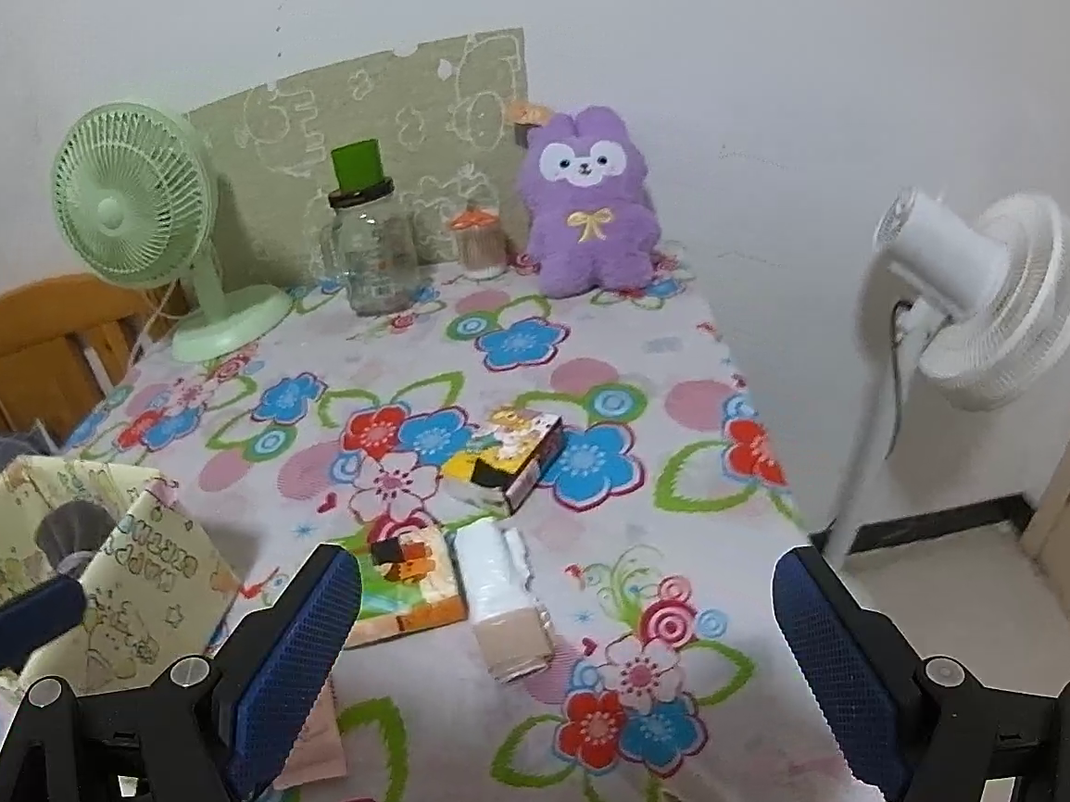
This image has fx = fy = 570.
Given the location of the white fan seen at (x=1004, y=287), the move that brings the purple plush seen at (x=582, y=174) there in camera terms is 18.8 inches to the right, 4.2 inches down and 2.5 inches back.
If the robot picked up the green fan seen at (x=130, y=179), it would carry it to the purple plush by moving it to the right in the frame.
